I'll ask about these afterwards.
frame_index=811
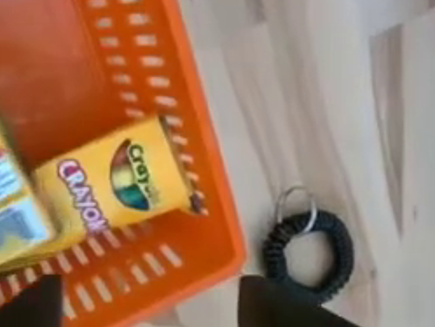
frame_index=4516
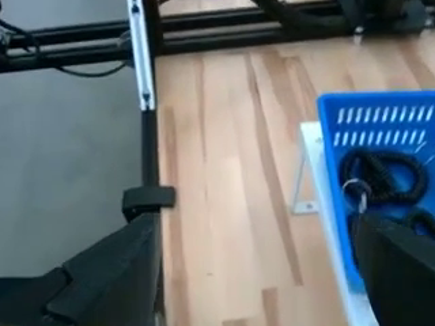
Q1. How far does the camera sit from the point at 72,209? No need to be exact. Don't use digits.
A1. One hundred fifty-three centimetres

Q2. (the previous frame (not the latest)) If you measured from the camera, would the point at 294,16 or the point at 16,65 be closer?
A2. The point at 16,65

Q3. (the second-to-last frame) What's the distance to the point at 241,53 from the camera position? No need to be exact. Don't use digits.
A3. Twenty-five centimetres

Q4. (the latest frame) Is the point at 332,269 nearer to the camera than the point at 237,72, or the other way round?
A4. The point at 332,269

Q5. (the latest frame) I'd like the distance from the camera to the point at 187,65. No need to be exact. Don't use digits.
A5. Sixty-six centimetres

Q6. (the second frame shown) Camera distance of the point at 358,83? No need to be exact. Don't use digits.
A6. Sixty-two centimetres

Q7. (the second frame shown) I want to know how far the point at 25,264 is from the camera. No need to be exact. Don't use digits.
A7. One hundred forty-two centimetres

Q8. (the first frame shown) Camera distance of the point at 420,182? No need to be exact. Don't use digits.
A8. Thirty-two centimetres

